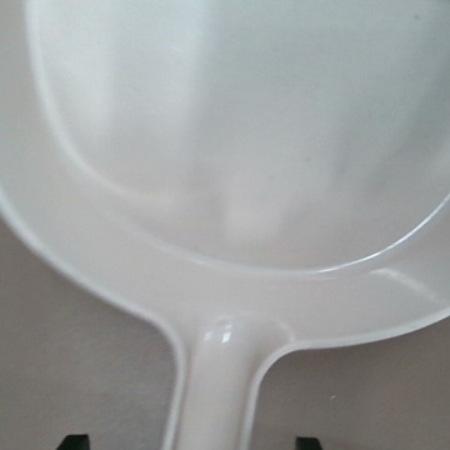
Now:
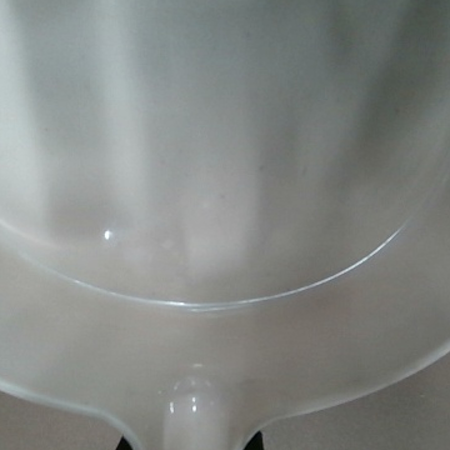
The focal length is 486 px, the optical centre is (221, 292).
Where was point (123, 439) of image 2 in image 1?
on the gripper
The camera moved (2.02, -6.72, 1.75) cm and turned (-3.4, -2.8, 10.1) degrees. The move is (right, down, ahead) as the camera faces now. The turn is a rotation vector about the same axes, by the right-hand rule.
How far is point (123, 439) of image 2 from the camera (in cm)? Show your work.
In image 1: it moves with the camera, so can't triangulate
Depth: about 15.1 cm
